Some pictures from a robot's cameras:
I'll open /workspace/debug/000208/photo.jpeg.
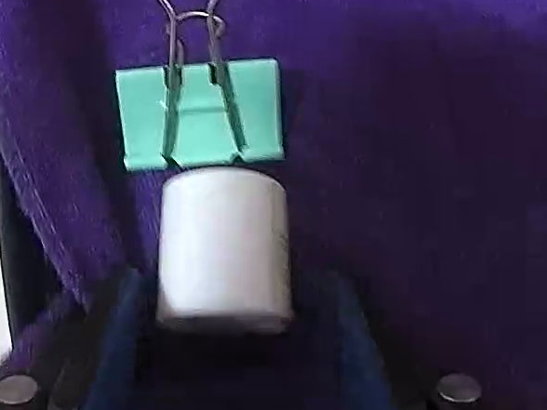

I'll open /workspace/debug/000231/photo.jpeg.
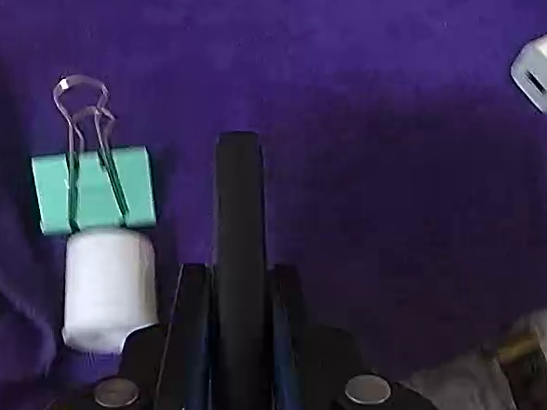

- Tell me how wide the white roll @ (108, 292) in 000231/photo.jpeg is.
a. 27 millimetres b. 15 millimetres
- a. 27 millimetres
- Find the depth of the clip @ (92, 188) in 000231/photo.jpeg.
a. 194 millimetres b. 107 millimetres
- a. 194 millimetres
